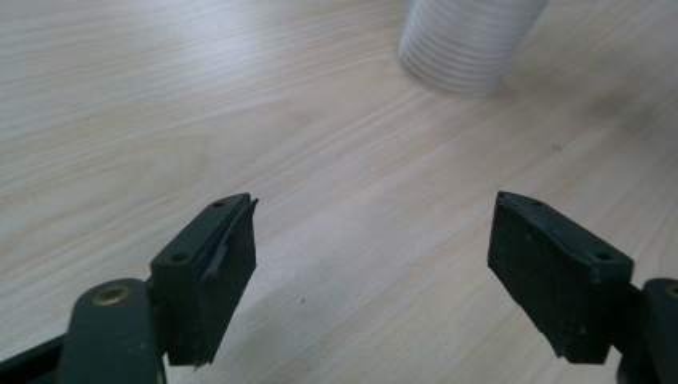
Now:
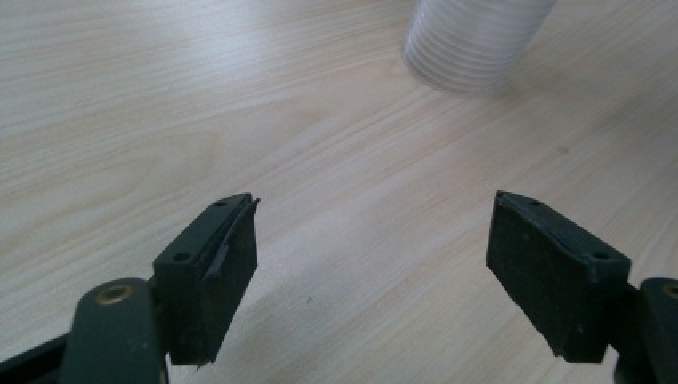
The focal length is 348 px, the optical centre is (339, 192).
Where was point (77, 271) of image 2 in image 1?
[70, 275]
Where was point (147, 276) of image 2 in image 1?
[145, 276]
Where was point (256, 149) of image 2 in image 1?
[250, 151]
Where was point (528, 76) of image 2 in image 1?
[521, 75]
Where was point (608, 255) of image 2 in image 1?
on the gripper
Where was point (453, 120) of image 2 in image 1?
[446, 120]
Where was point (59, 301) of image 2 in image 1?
[52, 306]
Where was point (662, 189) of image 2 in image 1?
[655, 186]
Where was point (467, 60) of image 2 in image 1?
[460, 59]
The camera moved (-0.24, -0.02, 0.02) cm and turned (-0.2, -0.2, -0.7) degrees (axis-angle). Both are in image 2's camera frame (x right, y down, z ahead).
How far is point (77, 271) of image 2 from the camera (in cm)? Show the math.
In image 1: (70, 275)
Lens distortion: small
With the camera's turn undone = (70, 275) rotated by (0.2, 0.2, 0.7) degrees = (71, 270)
Shift in x = 71 − 77 = -6 px, too small to triangulate
Depth ≈ 13.0 cm
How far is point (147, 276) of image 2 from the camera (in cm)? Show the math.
In image 1: (145, 276)
Lens distortion: small
With the camera's turn undone = (145, 276) rotated by (0.2, 0.2, 0.7) degrees = (146, 272)
Shift in y = 272 − 276 = -4 px, too small to triangulate
Depth ≈ 13.3 cm
